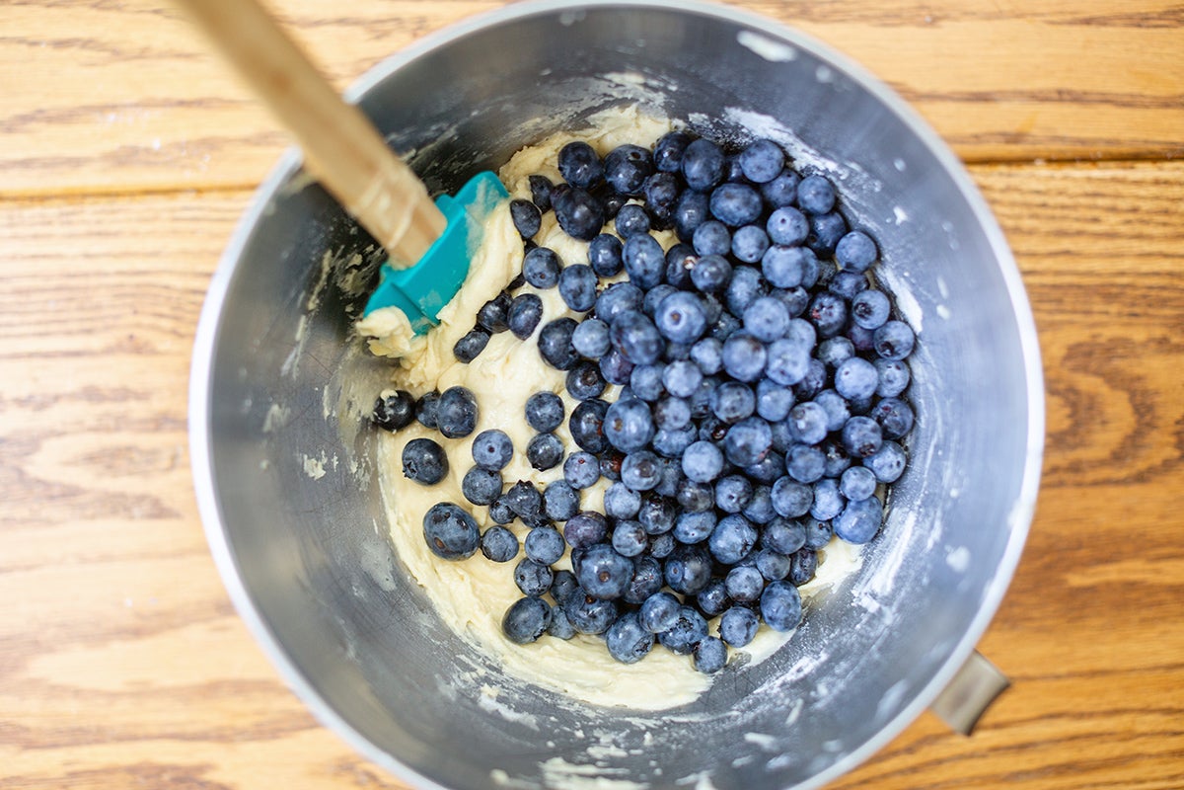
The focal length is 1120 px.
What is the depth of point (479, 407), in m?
0.349
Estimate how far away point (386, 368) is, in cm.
35.5
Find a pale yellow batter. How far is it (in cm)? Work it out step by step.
Pixel: (504, 409)
Edge pixels: (499, 172), (570, 693)
Size in pixels = √((570 − 499)² + (693 − 172)²) = 526 px
Actual size ≈ 16.3 cm
Distance = focal length × actual size ÷ size in pixels = 1120 × 16.3 ÷ 526 = 34.7 cm
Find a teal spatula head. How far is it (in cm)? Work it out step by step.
Pixel: (440, 256)
Edge pixels: (403, 312), (496, 177)
Size in pixels = √((496 − 403)² + (312 − 177)²) = 164 px
Actual size ≈ 4.8 cm
Distance = focal length × actual size ÷ size in pixels = 1120 × 4.8 ÷ 164 = 32.8 cm
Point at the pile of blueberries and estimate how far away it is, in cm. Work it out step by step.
Pixel: (692, 402)
Edge pixels: (597, 629), (777, 146)
Size in pixels = √((777 − 597)² + (629 − 146)²) = 515 px
Actual size ≈ 15.4 cm
Distance = focal length × actual size ÷ size in pixels = 1120 × 15.4 ÷ 515 = 33.5 cm
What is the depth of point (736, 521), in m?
0.336
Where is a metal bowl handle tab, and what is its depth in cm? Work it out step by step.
Pixel: (970, 693)
Edge pixels: (946, 724), (993, 664)
Size in pixels = √((993 − 946)² + (724 − 664)²) = 76 px
Actual size ≈ 1.9 cm
Distance = focal length × actual size ÷ size in pixels = 1120 × 1.9 ÷ 76 = 28.0 cm
